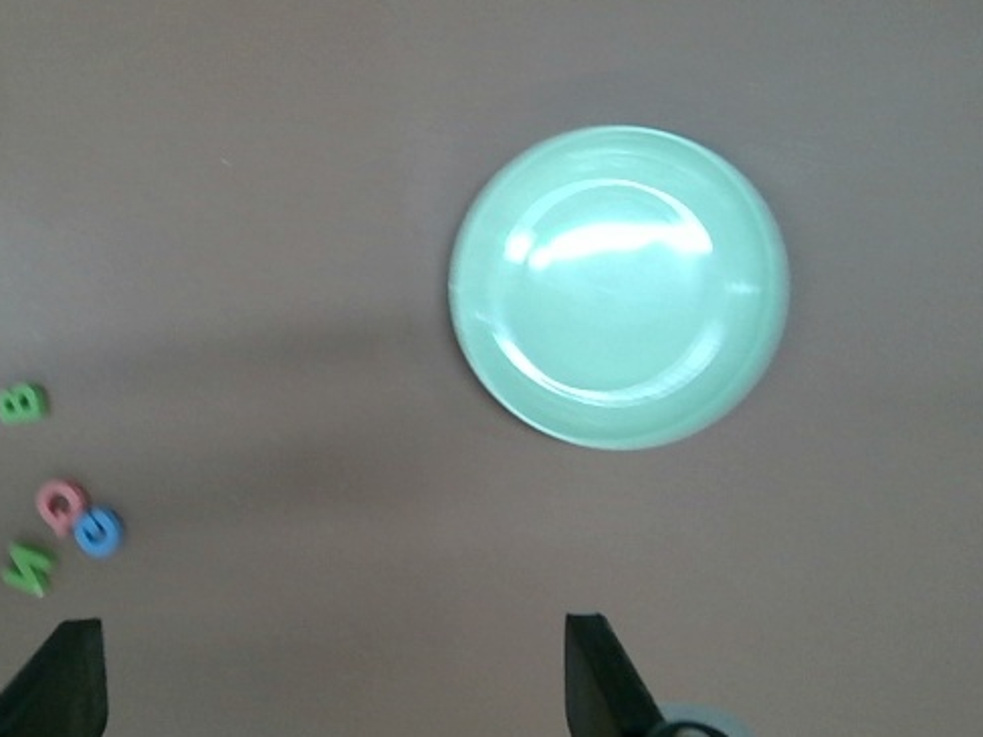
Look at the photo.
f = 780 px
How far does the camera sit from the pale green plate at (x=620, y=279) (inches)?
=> Roughly 19.5 inches
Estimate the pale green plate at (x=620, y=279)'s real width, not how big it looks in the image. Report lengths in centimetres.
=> Roughly 20.2 centimetres
